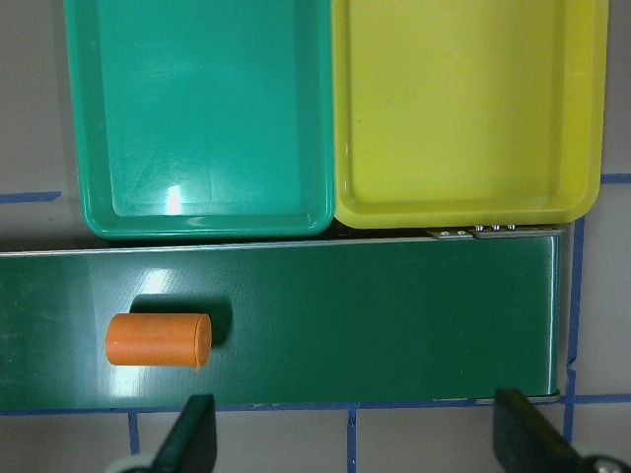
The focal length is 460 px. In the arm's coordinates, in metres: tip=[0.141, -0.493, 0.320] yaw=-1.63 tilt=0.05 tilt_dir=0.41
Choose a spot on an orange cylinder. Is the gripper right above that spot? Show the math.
Orange cylinder: pixel (139, 339)
Spot straight below the gripper: (337, 280)
Offset right in the picture ≈ -0.175 m
Offset up in the picture ≈ -0.045 m
Picture right, in the arm's axes = (cos(yaw), sin(yaw)) = (cos(-1.63), sin(-1.63)) = (-0.059, -0.998)
Picture up, in the arm's axes = (-sin(yaw), cos(yaw)) = (0.998, -0.059)
Move = offset right × picture right + offset up × picture up = -0.175 × (-0.059, -0.998) + (-0.045) × (0.998, -0.059) = (-0.035, 0.177) m
New position = tip + move = (0.141, -0.493) + (-0.035, 0.177) = (0.106, -0.316) m
Distance to move = √((-0.035)² + 0.177²) = 0.180 m
Lined up (within 0.02 m)? 0.180 ≥ 0.02, so no
